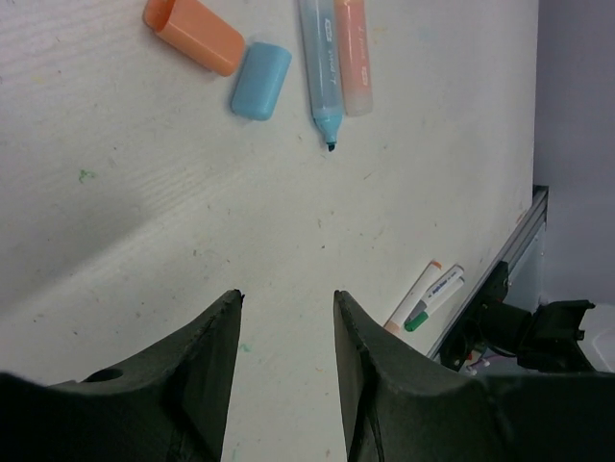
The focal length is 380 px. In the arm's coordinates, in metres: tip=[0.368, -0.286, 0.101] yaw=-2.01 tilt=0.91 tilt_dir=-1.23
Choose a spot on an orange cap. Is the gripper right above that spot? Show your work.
Orange cap: pixel (193, 34)
Where the gripper would land: (189, 247)
Gap right in the image ≈ 0.000 m
Gap up in the image ≈ 0.106 m
Image right, in the arm's axes = (cos(yaw), sin(yaw)) = (cos(-2.01), sin(-2.01)) = (-0.425, -0.905)
Image up, in the arm's axes = (-sin(yaw), cos(yaw)) = (0.905, -0.425)
Move = gap right · image right + gap up · image up = 0.000 · (-0.425, -0.905) + 0.106 · (0.905, -0.425) = (0.096, -0.045) m
Goal = tip + move = (0.368, -0.286) + (0.096, -0.045) = (0.464, -0.331) m
Distance to move = √(0.096² + (-0.045)²) = 0.106 m
Lined up (within 0.02 m)? 0.106 ≥ 0.02, so no
